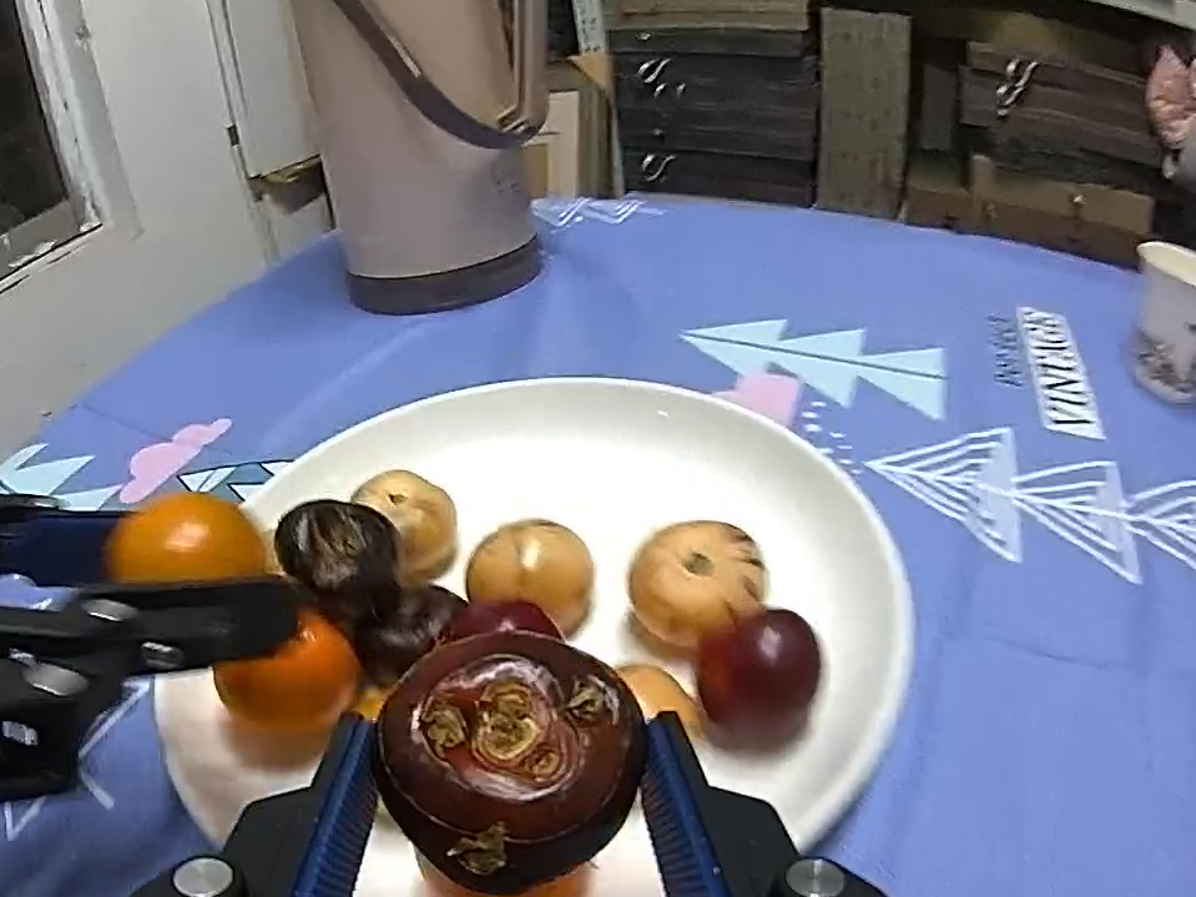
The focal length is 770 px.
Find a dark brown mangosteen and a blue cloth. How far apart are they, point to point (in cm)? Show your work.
Dark brown mangosteen: at (506, 785), depth ≈ 10.4 cm
Blue cloth: at (1142, 722), depth ≈ 19.5 cm
Difference in the image plane ≈ 22.7 cm
Depth difference = 19.5 − 10.4 = 9.1 cm
Distance = √(difference in the image plane² + depth difference²) = √(22.7² + 9.1²) = 24.5 cm
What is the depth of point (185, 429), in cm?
45.8
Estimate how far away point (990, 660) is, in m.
0.234
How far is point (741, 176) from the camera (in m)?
1.286
